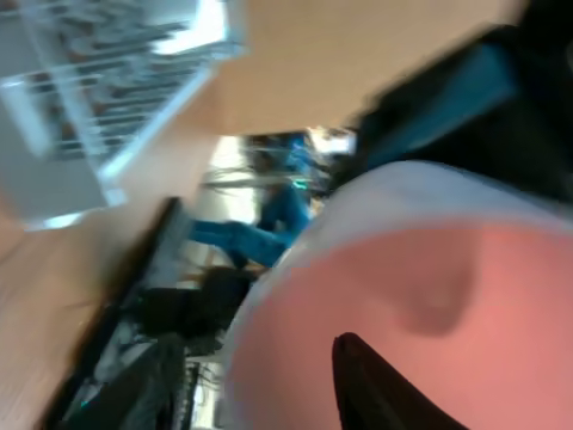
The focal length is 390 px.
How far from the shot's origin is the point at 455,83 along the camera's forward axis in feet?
0.469

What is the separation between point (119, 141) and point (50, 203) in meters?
0.139

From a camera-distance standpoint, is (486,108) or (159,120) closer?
(486,108)

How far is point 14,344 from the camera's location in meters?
0.310

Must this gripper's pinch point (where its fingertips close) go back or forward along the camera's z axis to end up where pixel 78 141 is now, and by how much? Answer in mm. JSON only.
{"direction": "forward", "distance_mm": 175}

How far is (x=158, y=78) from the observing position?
49.6cm

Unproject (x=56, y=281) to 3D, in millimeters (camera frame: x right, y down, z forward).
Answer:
(-225, 65, 361)

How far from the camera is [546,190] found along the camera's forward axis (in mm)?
153

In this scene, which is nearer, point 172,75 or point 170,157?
point 172,75

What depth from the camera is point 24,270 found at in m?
0.323

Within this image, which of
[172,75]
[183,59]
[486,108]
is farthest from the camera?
[183,59]

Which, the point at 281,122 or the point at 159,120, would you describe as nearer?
the point at 159,120

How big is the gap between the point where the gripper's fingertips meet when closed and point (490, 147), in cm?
12.1

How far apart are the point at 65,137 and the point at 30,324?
0.579ft

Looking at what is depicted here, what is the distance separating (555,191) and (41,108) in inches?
11.89

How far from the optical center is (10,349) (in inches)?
12.01

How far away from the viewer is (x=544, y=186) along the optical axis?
15.3cm

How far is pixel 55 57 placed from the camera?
0.780 feet

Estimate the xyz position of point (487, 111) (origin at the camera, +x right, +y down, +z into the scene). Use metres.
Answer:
(0.073, -0.038, 0.147)

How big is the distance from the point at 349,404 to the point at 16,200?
32.5 centimetres

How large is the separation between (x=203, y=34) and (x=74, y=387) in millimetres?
451

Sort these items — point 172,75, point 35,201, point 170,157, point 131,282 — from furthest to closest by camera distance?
1. point 170,157
2. point 172,75
3. point 131,282
4. point 35,201

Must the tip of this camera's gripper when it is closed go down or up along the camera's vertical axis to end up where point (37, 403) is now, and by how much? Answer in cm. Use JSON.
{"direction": "down", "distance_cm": 13.7}

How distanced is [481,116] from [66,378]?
417mm

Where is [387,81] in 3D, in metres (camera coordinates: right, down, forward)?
(0.203, -0.270, 0.803)

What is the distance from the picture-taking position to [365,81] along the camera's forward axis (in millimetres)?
806

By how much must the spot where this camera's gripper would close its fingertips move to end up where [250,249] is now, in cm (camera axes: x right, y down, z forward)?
(-17.2, 13.2, 179.3)
